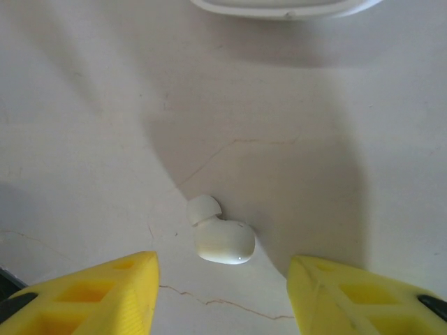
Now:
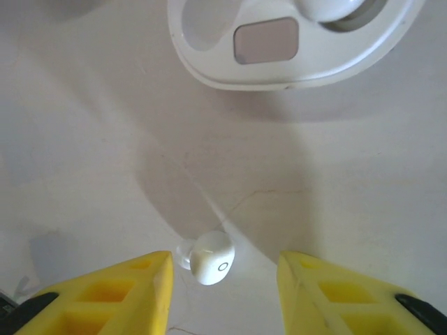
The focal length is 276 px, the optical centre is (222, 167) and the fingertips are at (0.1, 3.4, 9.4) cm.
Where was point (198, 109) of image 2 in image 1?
[184, 42]
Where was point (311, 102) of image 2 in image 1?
[308, 42]
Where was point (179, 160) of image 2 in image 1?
[159, 100]
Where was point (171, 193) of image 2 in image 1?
[146, 138]
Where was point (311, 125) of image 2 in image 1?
[303, 71]
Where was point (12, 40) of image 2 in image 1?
out of view
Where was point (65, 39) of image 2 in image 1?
out of view
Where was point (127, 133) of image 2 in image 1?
[104, 67]
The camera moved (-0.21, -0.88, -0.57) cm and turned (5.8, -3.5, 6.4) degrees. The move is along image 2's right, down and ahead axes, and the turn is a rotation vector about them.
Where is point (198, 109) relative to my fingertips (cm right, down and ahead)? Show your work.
Match in image 1: (184, 42)
Lens distortion: small
With the camera's turn undone = (184, 42) rotated by (-5.8, 3.5, -6.4) degrees = (191, 79)
Parallax in y = 79 - 109 = -30 px
Pixels from centre = 79 - 167 = -88 px
Depth = (focal length * move down - pixels from centre * move ahead) / parallax = (276 * (-0.88) - (-88) * (-0.57)) / (-30) = (-242.88 - 50.16) / (-30) = -293.04 / (-30) = 9.8 cm
Right of the camera = (x - centre x) * depth / focal length = (198 - 222) * 9.8 / 276 = -0.9 cm
Down from the camera = (y - centre y) * depth / focal length = (109 - 167) * 9.8 / 276 = -2.1 cm
Offset = (right, down, depth) - fingertips = (-0.9, -2.1, 9.8) - (0.1, 3.4, 9.4) = (-1.0, -5.5, 0.4) cm
Between the fingers? no
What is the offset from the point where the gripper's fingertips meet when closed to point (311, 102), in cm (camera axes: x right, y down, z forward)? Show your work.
Match in image 1: (308, 42)
Lens distortion: small
With the camera's turn undone = (308, 42) rotated by (-5.8, 3.5, -6.4) degrees = (310, 63)
Parallax in y = 63 - 102 = -39 px
Pixels from centre = 63 - 167 = -104 px
Depth = (focal length * move down - pixels from centre * move ahead) / parallax = (276 * (-0.88) - (-104) * (-0.57)) / (-39) = (-242.88 - 59.28) / (-39) = -302.16 / (-39) = 7.7 cm
Right of the camera = (x - centre x) * depth / focal length = (311 - 222) * 7.7 / 276 = 2.5 cm
Down from the camera = (y - centre y) * depth / focal length = (102 - 167) * 7.7 / 276 = -1.8 cm
Offset = (right, down, depth) - fingertips = (2.5, -1.8, 7.7) - (0.1, 3.4, 9.4) = (2.4, -5.2, -1.7) cm
Between the fingers? no
